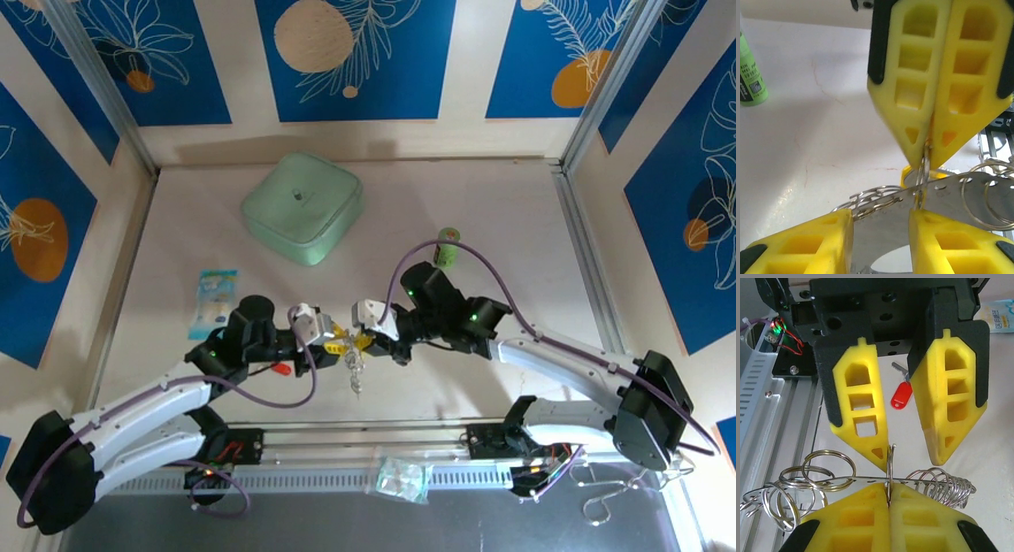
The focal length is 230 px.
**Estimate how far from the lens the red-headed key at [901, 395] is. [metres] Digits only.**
0.315

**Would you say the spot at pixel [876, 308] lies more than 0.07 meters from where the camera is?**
yes

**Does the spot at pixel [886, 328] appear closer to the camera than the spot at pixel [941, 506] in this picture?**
no

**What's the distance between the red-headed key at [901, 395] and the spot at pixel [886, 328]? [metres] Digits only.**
0.196

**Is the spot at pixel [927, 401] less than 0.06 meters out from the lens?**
no

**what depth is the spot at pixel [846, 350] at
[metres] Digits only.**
0.095

